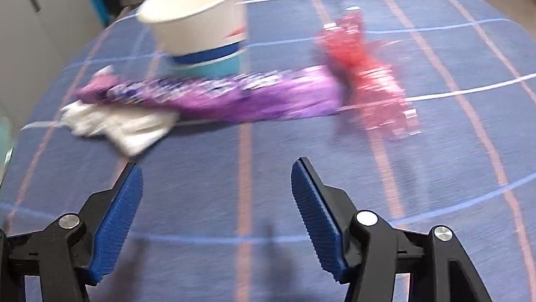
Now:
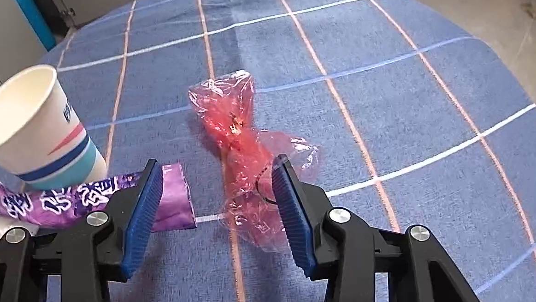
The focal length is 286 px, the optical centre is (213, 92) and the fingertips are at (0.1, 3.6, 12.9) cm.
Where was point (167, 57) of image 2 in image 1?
[284, 7]
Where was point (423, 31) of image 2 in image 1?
[476, 11]
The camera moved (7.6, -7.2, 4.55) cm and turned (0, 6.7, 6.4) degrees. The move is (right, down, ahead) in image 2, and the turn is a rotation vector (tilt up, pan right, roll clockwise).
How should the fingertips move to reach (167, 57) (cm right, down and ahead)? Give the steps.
Match in image 1: (284, 7)
Lens distortion: small
Corrected for the turn = (284, 7) rotated by (0, -6.7, -6.4) degrees = (240, 3)
Disparity in x = 240 - 167 = 73 px
Pixels from centre = 240 - 213 = 27 px
Depth = (focal length * move right - pixels from centre * move ahead) / disparity = (286 * 7.6 - 27 * 4.55) / 73 = (2173.6 - 122.85) / 73 = 2050.75 / 73 = 28.1 cm
Right of the camera = (x - centre x) * depth / focal length = (167 - 213) * 28.1 / 286 = -4.5 cm
Down from the camera = (y - centre y) * depth / focal length = (57 - 92) * 28.1 / 286 = -3.4 cm
Offset = (right, down, depth) - fingertips = (-4.5, -3.4, 28.1) - (0.1, 3.6, 12.9) = (-4.6, -7.0, 15.2) cm
If I closed now, would that point be between the fingertips? no
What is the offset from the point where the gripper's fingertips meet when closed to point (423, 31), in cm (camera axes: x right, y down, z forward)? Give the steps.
Match in image 1: (476, 11)
Lens distortion: too large to triangulate
Depth: about 20.6 cm
Right of the camera: about 19.4 cm
Down from the camera: about -5.6 cm
Offset = (right, down, depth) - fingertips = (19.4, -5.6, 20.6) - (0.1, 3.6, 12.9) = (19.3, -9.2, 7.7) cm
If I closed now, would that point be between the fingertips? no
